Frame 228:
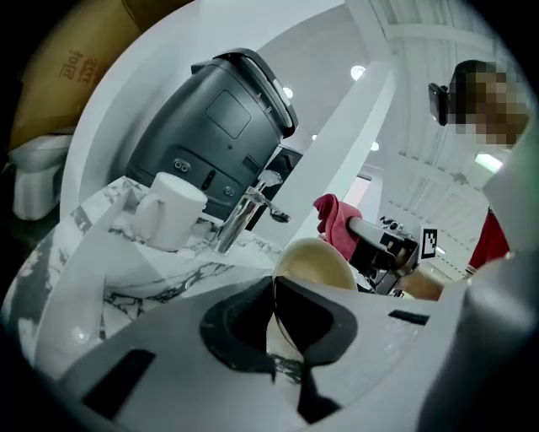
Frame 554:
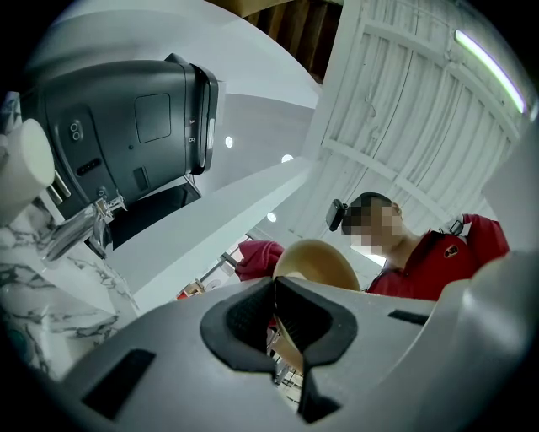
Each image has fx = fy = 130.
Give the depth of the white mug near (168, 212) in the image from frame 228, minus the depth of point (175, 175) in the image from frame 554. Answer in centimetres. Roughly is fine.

-39 centimeters

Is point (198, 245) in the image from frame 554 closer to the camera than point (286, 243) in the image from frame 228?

yes

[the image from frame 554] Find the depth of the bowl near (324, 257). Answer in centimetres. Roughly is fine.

about 14 centimeters

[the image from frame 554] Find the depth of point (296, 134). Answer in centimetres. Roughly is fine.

about 233 centimeters

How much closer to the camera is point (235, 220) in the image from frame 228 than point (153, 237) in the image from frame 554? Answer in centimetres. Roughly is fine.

16 centimeters

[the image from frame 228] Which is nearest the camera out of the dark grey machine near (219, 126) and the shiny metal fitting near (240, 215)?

the shiny metal fitting

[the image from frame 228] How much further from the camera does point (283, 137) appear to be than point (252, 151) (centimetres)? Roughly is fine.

about 10 centimeters

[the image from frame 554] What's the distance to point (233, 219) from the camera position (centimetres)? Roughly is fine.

about 58 centimeters

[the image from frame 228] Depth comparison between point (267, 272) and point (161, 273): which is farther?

point (267, 272)

